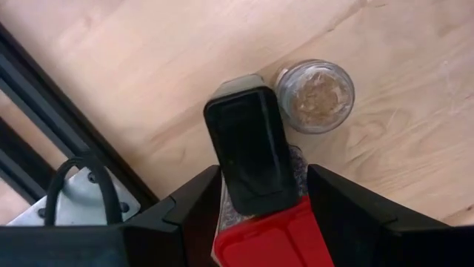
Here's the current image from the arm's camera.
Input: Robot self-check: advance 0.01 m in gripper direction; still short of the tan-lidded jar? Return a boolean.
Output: true
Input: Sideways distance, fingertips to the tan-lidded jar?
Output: right 0.027 m
